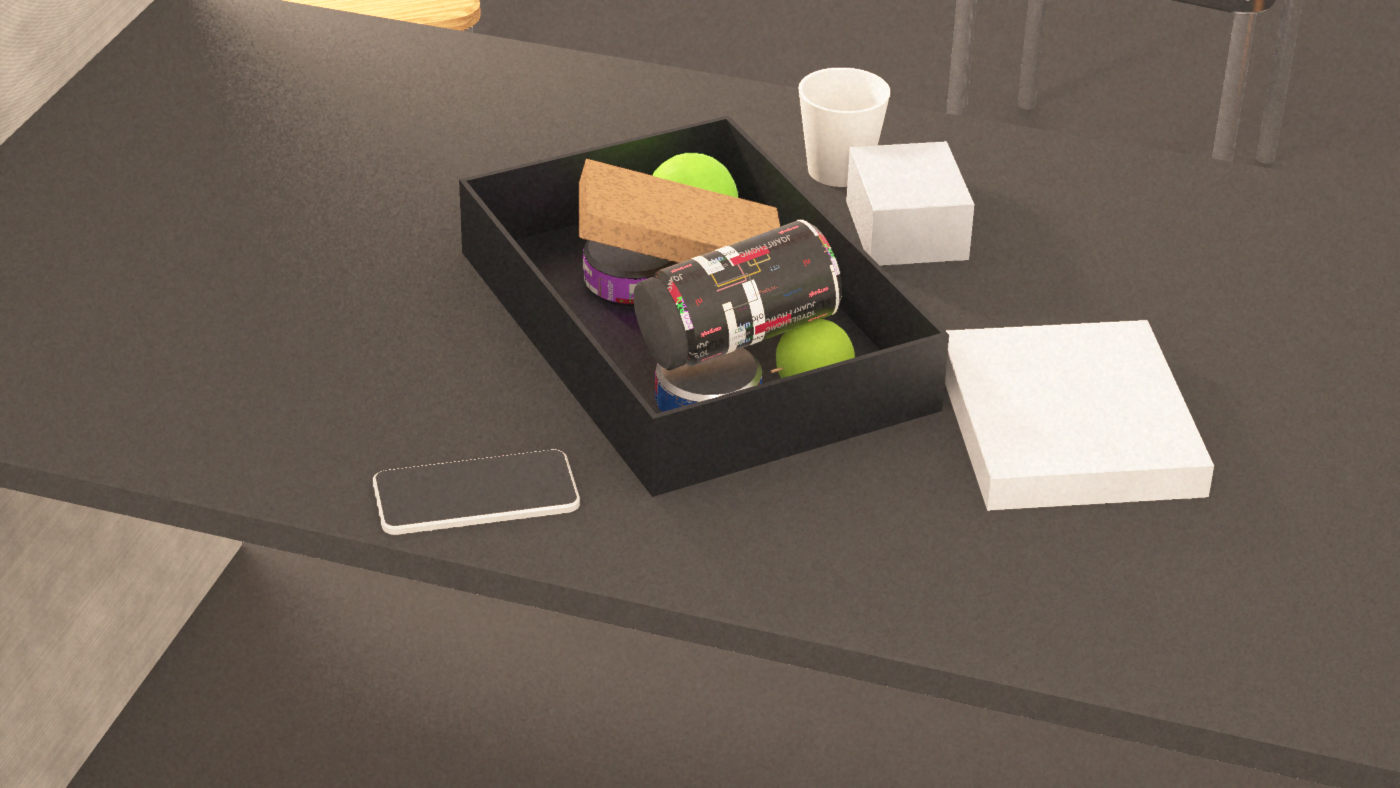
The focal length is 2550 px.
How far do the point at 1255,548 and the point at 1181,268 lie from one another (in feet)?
1.26

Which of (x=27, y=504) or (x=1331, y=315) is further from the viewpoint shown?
(x=27, y=504)

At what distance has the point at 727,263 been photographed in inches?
78.05

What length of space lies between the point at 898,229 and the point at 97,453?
70.3cm

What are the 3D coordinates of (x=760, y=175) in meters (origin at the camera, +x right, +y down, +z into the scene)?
(0.053, -0.192, 2.247)

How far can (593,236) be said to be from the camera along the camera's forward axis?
2057 mm

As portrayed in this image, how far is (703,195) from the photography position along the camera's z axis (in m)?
2.16

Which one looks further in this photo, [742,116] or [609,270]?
[742,116]

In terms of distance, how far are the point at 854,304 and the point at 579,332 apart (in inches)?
10.25

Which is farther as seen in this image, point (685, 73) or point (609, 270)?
point (685, 73)

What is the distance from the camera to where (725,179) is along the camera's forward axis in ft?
7.22

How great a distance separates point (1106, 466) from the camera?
6.401 ft

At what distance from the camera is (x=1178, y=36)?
419.4 cm

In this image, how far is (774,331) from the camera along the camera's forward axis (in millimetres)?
2003

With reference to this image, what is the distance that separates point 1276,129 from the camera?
3.84 m

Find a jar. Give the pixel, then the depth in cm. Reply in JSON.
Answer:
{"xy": [738, 295], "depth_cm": 197.3}

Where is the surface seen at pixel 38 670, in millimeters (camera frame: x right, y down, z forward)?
(-685, 286, 2643)

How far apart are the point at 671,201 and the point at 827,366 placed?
238 millimetres
